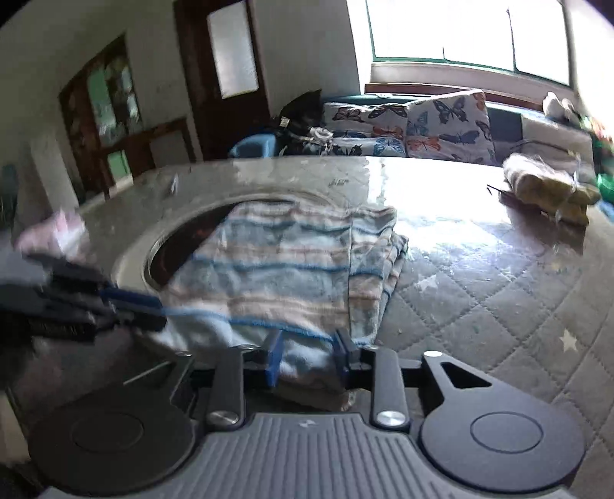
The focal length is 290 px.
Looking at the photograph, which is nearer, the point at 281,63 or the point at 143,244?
the point at 143,244

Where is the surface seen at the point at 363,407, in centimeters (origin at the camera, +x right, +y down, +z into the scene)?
(3.1, 7.6, 13.9)

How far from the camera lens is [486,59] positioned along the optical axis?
171.9 cm

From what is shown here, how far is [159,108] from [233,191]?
2929 millimetres

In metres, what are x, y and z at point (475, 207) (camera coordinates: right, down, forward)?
(0.236, -0.082, 0.343)

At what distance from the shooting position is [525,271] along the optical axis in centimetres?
22.9

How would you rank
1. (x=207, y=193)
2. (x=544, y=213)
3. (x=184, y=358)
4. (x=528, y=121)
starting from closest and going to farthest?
(x=184, y=358) → (x=544, y=213) → (x=207, y=193) → (x=528, y=121)

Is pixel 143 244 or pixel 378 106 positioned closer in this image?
pixel 143 244

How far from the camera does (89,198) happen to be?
150.88 inches

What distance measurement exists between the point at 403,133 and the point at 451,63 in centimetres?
127.3

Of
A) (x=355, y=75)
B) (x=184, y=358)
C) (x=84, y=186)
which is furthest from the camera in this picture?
(x=84, y=186)

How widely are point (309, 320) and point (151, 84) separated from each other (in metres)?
3.39

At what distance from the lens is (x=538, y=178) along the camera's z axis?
299 millimetres

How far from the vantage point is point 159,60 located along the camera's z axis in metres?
2.12

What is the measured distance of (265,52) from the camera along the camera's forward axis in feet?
6.04

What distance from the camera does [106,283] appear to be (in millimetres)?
206

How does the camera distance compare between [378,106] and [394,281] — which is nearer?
[394,281]

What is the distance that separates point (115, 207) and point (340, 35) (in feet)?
6.50

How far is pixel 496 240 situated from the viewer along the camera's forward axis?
27.7 centimetres

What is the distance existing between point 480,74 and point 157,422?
2.88 m

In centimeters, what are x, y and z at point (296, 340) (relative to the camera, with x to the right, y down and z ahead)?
(-0.6, 4.4, 16.5)

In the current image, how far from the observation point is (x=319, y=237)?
0.893ft

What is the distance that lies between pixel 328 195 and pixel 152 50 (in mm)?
3187
